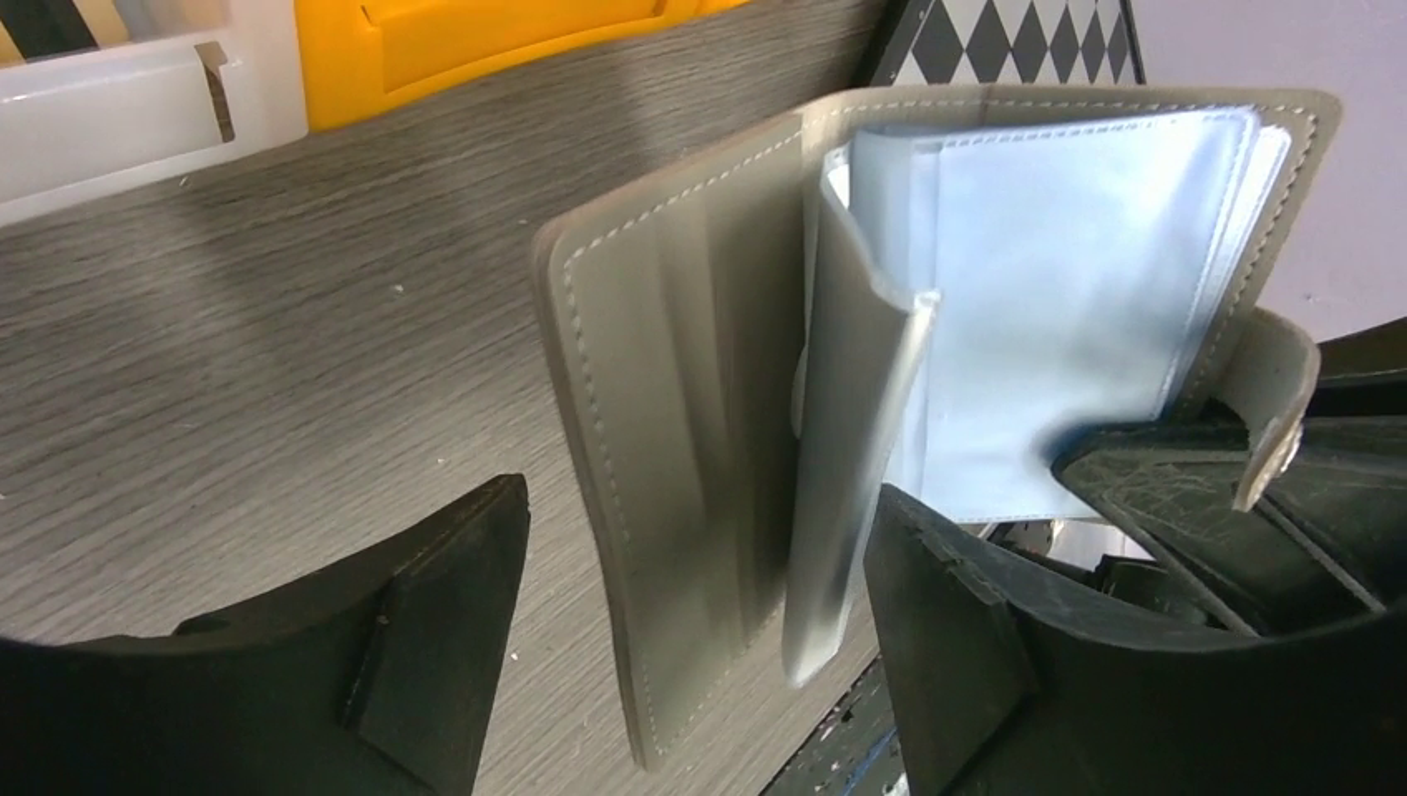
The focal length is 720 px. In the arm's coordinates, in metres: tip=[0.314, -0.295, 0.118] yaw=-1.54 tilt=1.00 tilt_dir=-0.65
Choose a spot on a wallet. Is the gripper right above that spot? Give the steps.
Wallet: pixel (676, 269)
Going straight down, the gripper lands at: (688, 487)
Gap right in the picture: about -0.031 m
Gap up in the picture: about 0.044 m
Picture right, in the arm's axes = (cos(yaw), sin(yaw)) = (cos(-1.54), sin(-1.54)) = (0.031, -1.000)
Picture up, in the arm's axes = (-sin(yaw), cos(yaw)) = (1.000, 0.031)
Move = gap right * picture right + gap up * picture up = -0.031 * (0.031, -1.000) + 0.044 * (1.000, 0.031) = (0.043, 0.032) m
Goal = tip + move = (0.314, -0.295) + (0.043, 0.032) = (0.357, -0.263) m
Length of the move = sqrt(0.043^2 + 0.032^2) = 0.054 m
Lined up (within 0.02 m)? 0.054 >= 0.02, so no
